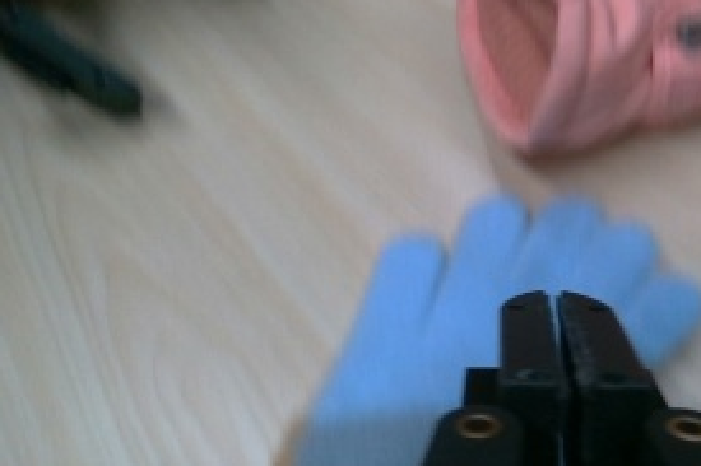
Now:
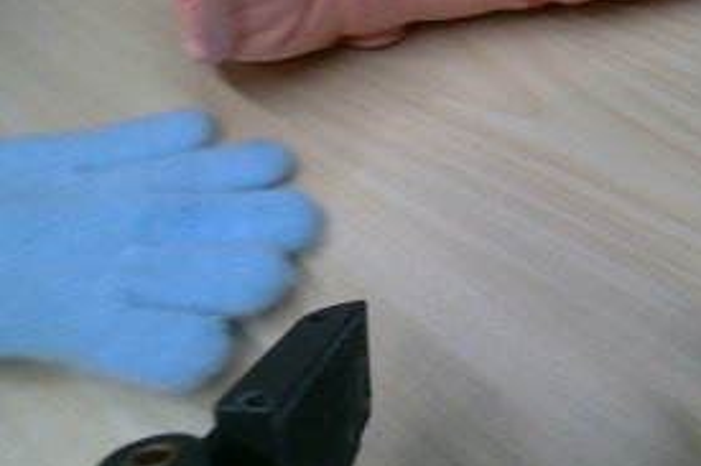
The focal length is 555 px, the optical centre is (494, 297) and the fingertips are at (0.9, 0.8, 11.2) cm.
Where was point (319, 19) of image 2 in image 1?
[632, 114]
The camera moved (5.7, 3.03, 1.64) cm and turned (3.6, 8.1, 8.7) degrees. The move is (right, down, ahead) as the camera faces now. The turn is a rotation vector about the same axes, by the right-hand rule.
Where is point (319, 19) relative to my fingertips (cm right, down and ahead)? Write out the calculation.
Same point in image 1: (632, 114)
Lens distortion: small
Corrected for the turn = (632, 114) rotated by (-3.6, -8.1, -8.7) degrees = (524, 143)
Parallax in x = 524 - 319 = 205 px
Pixels from centre = 524 - 494 = 30 px
Depth = (focal length * move right - pixels from centre * move ahead) / parallax = (555 * 5.7 - 30 * 1.64) / 205 = (3163.5 - 49.2) / 205 = 3114.3 / 205 = 15.2 cm
Right of the camera = (x - centre x) * depth / focal length = (319 - 494) * 15.2 / 555 = -4.8 cm
Down from the camera = (y - centre y) * depth / focal length = (19 - 297) * 15.2 / 555 = -7.6 cm
From the fingertips = (right, down, depth) - fingertips = (-4.8, -7.6, 15.2) - (0.9, 0.8, 11.2) = (-5.7, -8.4, 4.0) cm
Between the fingers? no
